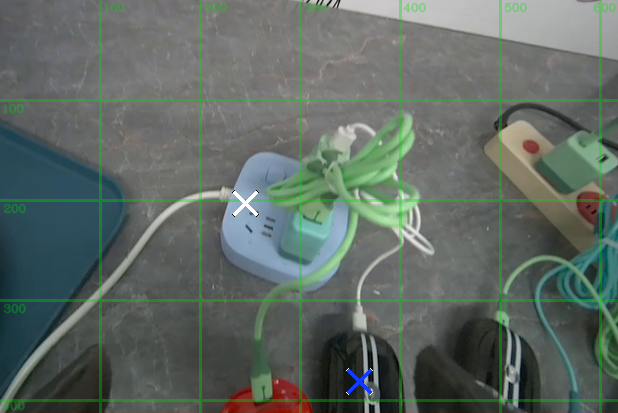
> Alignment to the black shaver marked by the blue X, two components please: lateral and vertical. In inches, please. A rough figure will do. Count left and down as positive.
-2, 5
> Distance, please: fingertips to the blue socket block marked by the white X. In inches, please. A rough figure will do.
6
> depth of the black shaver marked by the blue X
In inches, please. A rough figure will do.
8
